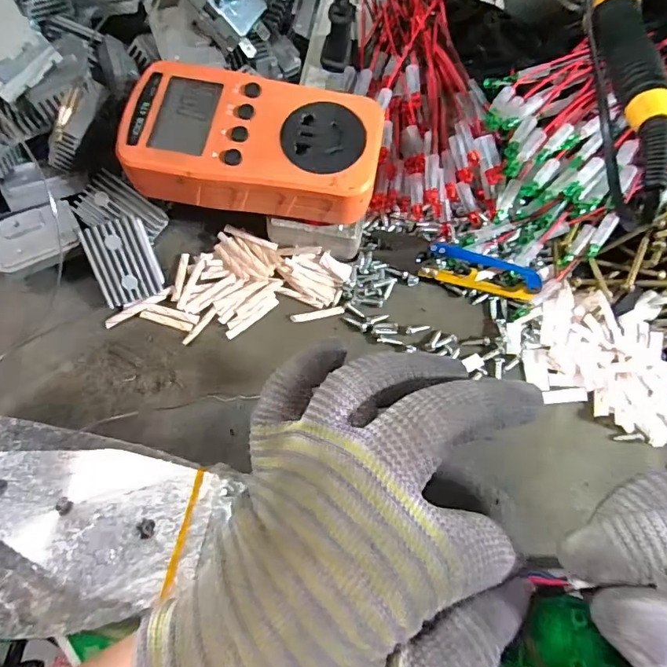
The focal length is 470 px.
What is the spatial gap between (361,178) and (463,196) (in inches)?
3.11

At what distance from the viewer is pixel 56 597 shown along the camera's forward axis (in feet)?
0.671

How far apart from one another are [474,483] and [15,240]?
28.0cm

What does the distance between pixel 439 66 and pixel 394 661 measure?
0.282 meters

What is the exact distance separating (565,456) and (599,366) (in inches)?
2.10

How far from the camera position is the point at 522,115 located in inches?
10.61

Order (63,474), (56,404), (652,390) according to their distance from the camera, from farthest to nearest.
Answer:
1. (652,390)
2. (56,404)
3. (63,474)

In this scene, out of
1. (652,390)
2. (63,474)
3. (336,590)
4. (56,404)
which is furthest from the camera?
(652,390)

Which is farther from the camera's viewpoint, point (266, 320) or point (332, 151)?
point (266, 320)

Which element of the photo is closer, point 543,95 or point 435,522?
point 435,522

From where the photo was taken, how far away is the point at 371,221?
11.00 inches

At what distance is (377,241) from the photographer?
27.9 centimetres

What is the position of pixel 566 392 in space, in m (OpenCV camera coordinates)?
(0.130, 0.032, 0.274)

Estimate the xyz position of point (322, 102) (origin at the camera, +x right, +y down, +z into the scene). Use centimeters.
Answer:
(-0.6, -11.8, 23.4)

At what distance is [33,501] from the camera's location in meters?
0.213

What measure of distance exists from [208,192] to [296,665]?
0.645 ft

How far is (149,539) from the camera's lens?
0.209m

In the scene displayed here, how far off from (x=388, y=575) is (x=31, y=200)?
257 millimetres

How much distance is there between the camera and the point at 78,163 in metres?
0.257

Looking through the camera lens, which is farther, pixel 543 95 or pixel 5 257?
pixel 543 95

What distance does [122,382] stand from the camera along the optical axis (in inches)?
9.88

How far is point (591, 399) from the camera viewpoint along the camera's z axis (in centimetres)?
27.4

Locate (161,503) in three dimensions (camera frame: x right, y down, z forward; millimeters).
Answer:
(-79, 78, 214)
